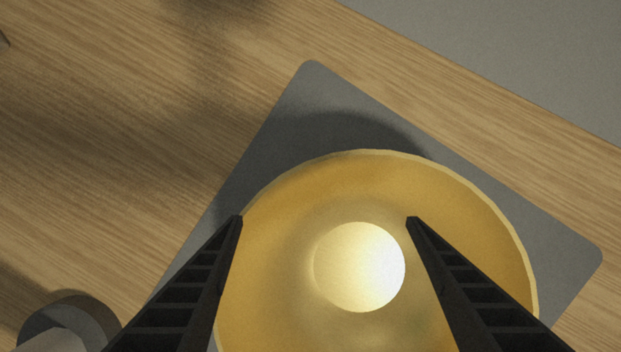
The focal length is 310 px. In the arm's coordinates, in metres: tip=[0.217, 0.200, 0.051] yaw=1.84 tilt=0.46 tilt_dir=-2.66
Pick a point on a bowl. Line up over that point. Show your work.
Bowl: at (359, 257)
Going straight down, the gripper lands at: (329, 199)
Gap right in the picture ≈ 0.026 m
Gap up in the picture ≈ -0.050 m
Picture right, in the arm's axes = (cos(yaw), sin(yaw)) = (cos(1.84), sin(1.84)) = (-0.266, 0.964)
Picture up, in the arm's axes = (-sin(yaw), cos(yaw)) = (-0.964, -0.266)
Move = gap right * picture right + gap up * picture up = 0.026 * (-0.266, 0.964) + (-0.050) * (-0.964, -0.266) = (0.041, 0.038) m
Goal = tip + move = (0.217, 0.200) + (0.041, 0.038) = (0.258, 0.238) m
Length of the move = sqrt(0.041^2 + 0.038^2) = 0.056 m
Lined up to begin with (within 0.02 m)? 0.056 >= 0.02, so no
